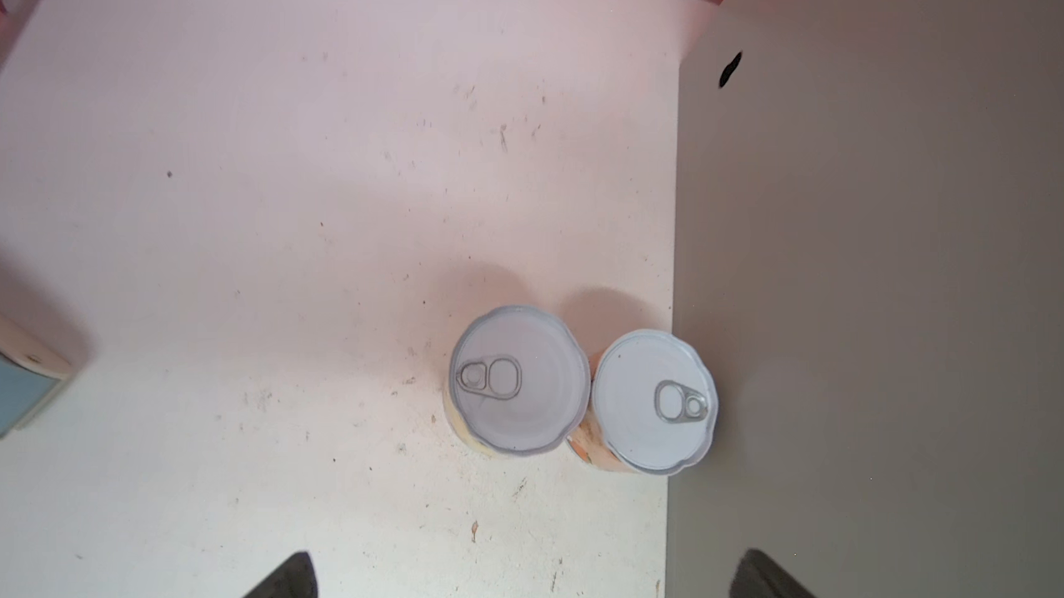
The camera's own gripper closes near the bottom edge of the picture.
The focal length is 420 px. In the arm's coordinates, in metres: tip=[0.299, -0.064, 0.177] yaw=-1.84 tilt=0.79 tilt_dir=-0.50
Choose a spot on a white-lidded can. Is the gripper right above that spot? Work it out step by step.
White-lidded can: at (515, 392)
Going straight down, the gripper lands at: (453, 517)
Offset right in the image ≈ 0.024 m
Offset up in the image ≈ 0.060 m
Image right, in the arm's axes = (cos(yaw), sin(yaw)) = (cos(-1.84), sin(-1.84)) = (-0.266, -0.964)
Image up, in the arm's axes = (-sin(yaw), cos(yaw)) = (0.964, -0.266)
Move = offset right · image right + offset up · image up = 0.024 · (-0.266, -0.964) + 0.060 · (0.964, -0.266) = (0.051, -0.039) m
New position = tip + move = (0.299, -0.064) + (0.051, -0.039) = (0.350, -0.103) m
Length of the move = √(0.051² + (-0.039)²) = 0.064 m
Lined up (within 0.02 m)? 0.064 ≥ 0.02, so no
